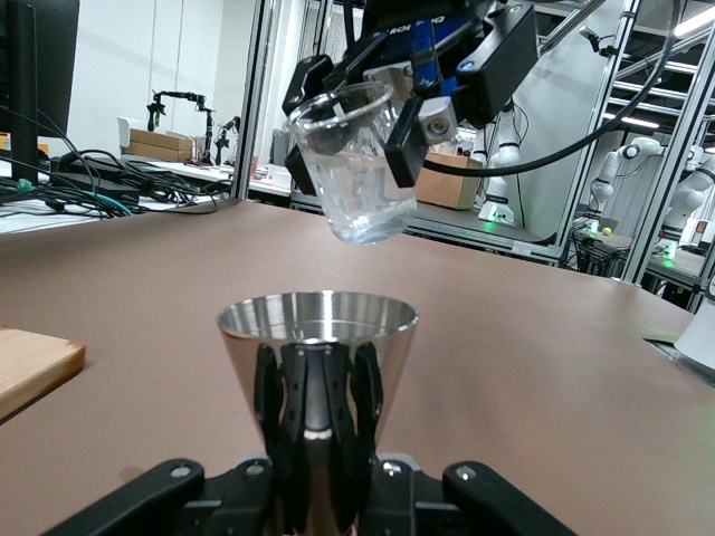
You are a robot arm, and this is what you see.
[request] How far do you reckon the point at (189, 520) is from the cup at (351, 163)?
[reply] 18.2 cm
[request] Camera distance of the point at (437, 351)?
[reply] 47.4 cm
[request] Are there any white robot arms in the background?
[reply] Yes, there are white robot arms in the background.
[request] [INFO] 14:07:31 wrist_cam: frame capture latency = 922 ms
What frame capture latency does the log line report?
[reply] The log line reports a frame capture latency of 922 ms.
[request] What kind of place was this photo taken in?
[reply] A robotics lab
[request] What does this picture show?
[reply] A robot gripper holds a tilted clear cup of liquid above a shiny metal cup held by another black gripper.
